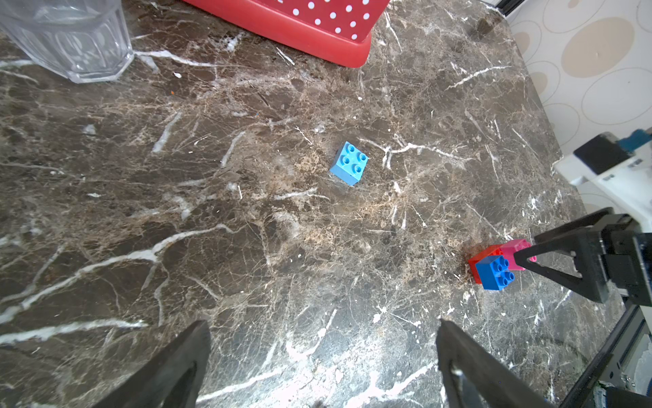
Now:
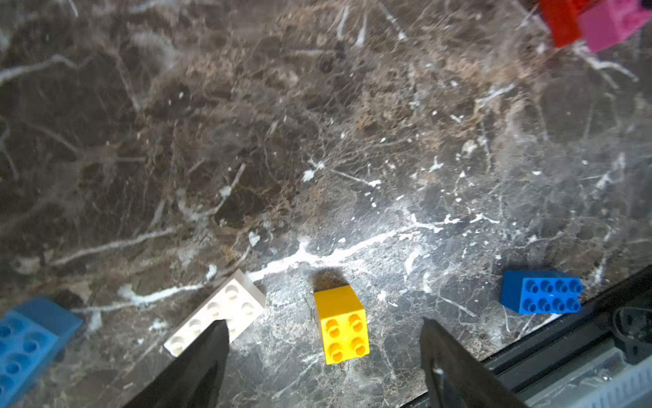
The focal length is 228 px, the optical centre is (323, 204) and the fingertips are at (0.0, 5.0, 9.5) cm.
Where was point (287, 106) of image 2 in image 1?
[364, 265]
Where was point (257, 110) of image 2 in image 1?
[346, 268]
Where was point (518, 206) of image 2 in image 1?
[498, 339]
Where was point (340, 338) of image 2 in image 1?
out of view
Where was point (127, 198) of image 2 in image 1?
[247, 341]
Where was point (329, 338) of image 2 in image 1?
out of view
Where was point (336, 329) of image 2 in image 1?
out of view
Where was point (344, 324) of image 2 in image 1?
out of view
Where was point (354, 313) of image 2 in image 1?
out of view
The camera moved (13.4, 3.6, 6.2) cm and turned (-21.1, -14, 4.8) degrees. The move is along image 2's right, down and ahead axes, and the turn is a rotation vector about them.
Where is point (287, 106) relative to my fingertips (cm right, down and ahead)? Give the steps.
In image 1: (364, 265)
Lens distortion: small
With the camera's turn undone = (364, 265) rotated by (21.1, 14, -4.8) degrees = (426, 174)
Shift in x = 426 − 287 = 139 px
Pixels from centre = 426 − 323 = 103 px
Depth = (focal length × move right − pixels from centre × move ahead) ÷ shift = (228 × 13.4 − 103 × 6.2) ÷ 139 = (3055.2 − 638.6) ÷ 139 = 2416.6 ÷ 139 = 17.4 cm
Right of the camera ≈ -2.8 cm
Down from the camera ≈ -7.0 cm
From the fingertips = (right, down, depth) − fingertips = (-2.8, -7.0, 17.4) − (0.0, 5.0, 9.5) = (-2.8, -12.0, 7.9) cm
Between the fingers? no
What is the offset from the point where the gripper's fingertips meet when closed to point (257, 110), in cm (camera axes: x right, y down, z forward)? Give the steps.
In image 1: (346, 268)
Lens distortion: small
With the camera's turn undone = (346, 268) rotated by (21.1, 14, -4.8) degrees = (406, 179)
Shift in x = 406 − 257 = 149 px
Pixels from centre = 406 − 323 = 83 px
Depth = (focal length × move right − pixels from centre × move ahead) ÷ shift = (228 × 13.4 − 83 × 6.2) ÷ 149 = (3055.2 − 514.6) ÷ 149 = 2540.6 ÷ 149 = 17.1 cm
Right of the camera ≈ -4.9 cm
Down from the camera ≈ -6.6 cm
From the fingertips = (right, down, depth) − fingertips = (-4.9, -6.6, 17.1) − (0.0, 5.0, 9.5) = (-4.9, -11.6, 7.6) cm
Between the fingers? no
